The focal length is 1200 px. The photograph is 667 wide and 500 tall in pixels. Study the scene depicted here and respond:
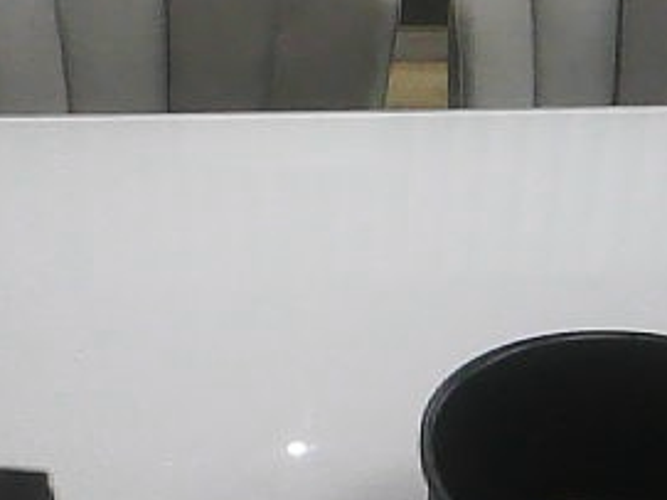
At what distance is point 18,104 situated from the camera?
4.181 ft

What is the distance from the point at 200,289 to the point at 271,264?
0.050 metres

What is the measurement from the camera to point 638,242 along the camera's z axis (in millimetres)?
766

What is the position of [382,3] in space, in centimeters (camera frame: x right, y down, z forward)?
(5.2, -26.0, 128.2)

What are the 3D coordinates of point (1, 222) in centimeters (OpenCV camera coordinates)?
(-20.4, -1.6, 75.2)

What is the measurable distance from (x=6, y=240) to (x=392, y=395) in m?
0.275

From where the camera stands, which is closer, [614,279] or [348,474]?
[348,474]

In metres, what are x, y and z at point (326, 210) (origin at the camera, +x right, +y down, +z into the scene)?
(-0.005, -0.026, 0.791)

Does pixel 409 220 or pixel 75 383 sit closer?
pixel 75 383

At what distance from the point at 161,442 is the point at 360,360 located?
120mm

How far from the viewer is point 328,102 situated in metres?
1.336

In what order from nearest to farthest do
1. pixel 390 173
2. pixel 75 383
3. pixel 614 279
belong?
pixel 75 383 → pixel 614 279 → pixel 390 173

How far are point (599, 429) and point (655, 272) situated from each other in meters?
0.265

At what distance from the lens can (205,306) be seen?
669mm

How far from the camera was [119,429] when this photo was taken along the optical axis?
56.0 centimetres

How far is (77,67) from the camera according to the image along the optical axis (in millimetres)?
1325

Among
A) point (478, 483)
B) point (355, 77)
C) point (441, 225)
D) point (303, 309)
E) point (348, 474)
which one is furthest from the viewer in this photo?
point (355, 77)

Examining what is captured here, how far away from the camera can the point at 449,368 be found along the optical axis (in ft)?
2.030

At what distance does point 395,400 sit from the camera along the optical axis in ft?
1.936

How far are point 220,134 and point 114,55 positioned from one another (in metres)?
0.483

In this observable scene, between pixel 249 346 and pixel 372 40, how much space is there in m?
0.720

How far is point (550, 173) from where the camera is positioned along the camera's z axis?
0.863 metres

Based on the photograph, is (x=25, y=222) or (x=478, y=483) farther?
(x=25, y=222)
